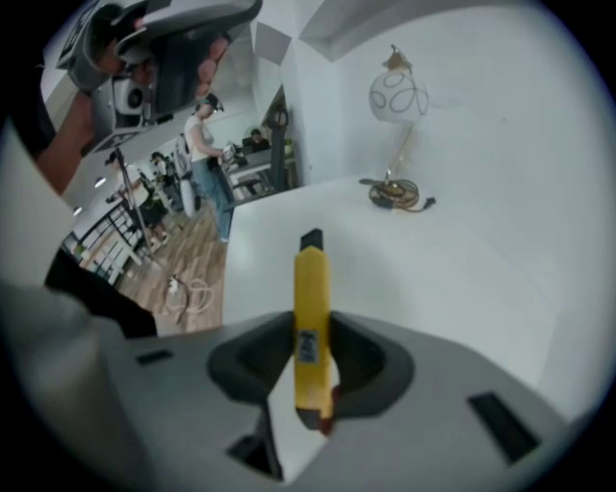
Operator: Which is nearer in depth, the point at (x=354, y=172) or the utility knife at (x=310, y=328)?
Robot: the utility knife at (x=310, y=328)
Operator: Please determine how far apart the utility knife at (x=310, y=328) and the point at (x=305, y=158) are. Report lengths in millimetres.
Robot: 876 mm
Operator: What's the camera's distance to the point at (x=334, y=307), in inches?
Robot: 7.9 in
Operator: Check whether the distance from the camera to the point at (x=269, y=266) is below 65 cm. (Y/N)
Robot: Y
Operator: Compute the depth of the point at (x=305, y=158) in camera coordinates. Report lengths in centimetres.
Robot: 77.2 cm
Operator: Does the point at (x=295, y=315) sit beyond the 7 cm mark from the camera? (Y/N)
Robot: Y
